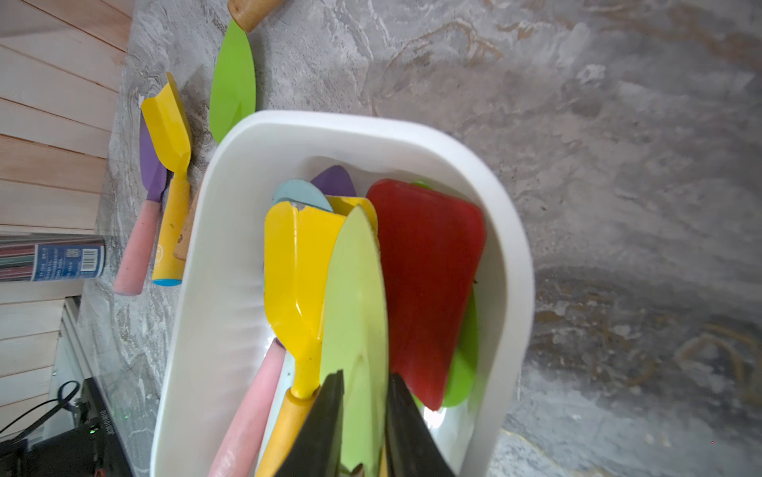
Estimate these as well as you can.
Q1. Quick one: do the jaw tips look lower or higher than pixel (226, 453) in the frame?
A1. higher

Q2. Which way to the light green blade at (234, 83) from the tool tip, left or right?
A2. left

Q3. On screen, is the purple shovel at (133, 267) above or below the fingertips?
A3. above

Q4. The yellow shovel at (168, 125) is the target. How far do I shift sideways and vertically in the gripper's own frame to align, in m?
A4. left 0.217 / up 0.058

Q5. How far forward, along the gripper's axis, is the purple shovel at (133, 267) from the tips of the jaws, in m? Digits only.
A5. 0.183

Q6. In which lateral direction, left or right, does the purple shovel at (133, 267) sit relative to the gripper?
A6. left

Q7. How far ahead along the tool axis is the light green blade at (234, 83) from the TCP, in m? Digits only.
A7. 0.204

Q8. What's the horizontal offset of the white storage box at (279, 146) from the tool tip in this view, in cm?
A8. left 4.7

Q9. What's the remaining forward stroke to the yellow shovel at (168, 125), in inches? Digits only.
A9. 9.6

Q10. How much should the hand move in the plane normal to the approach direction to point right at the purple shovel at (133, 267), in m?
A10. left 0.258 / down 0.073

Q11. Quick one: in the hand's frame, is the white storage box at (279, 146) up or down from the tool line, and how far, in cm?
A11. up 6.4

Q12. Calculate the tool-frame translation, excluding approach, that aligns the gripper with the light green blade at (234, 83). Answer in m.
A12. left 0.119 / up 0.094

